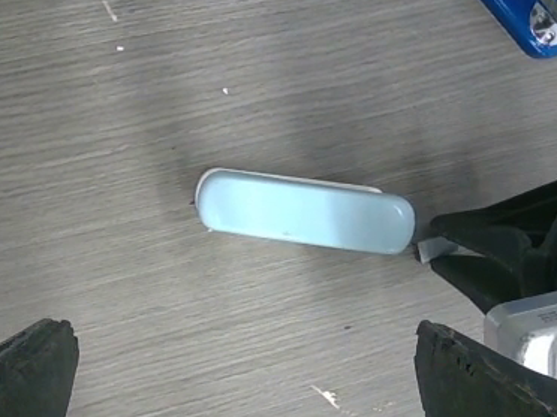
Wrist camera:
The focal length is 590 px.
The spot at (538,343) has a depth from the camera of 0.173 meters.
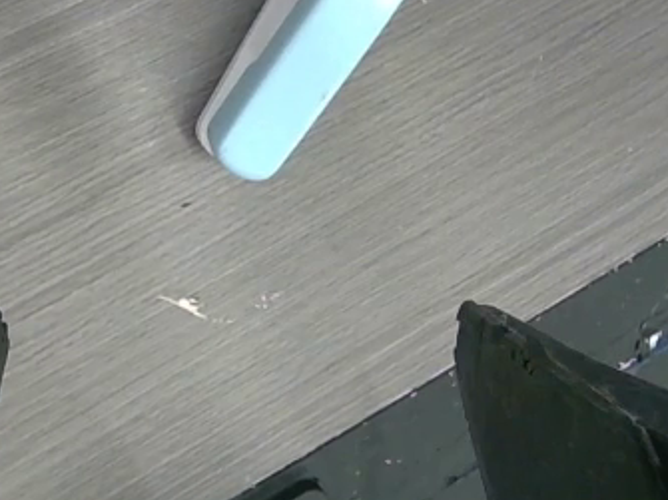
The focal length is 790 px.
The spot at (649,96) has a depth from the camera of 0.410 meters.
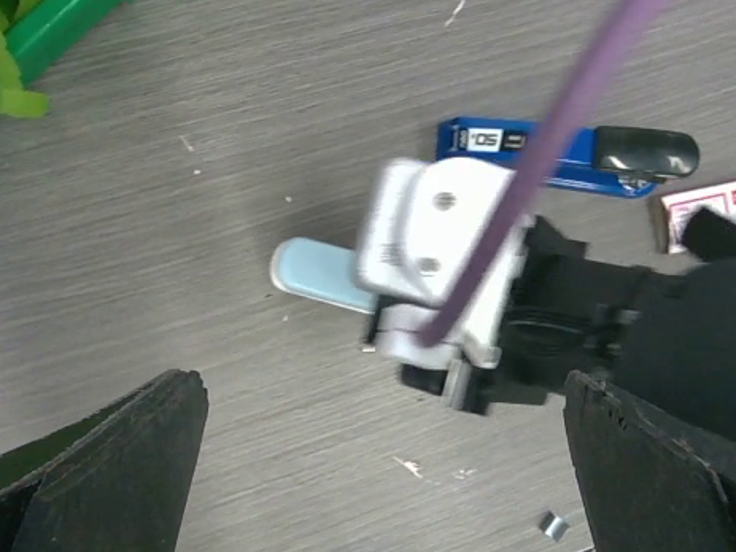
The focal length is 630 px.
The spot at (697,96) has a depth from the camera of 0.420 meters.
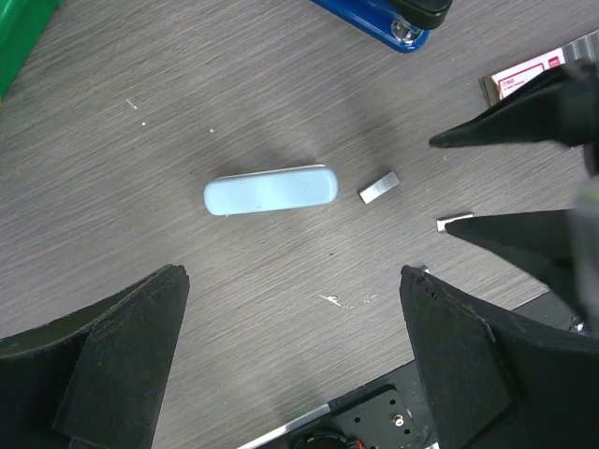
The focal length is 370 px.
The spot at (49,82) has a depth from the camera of 0.291 meters.
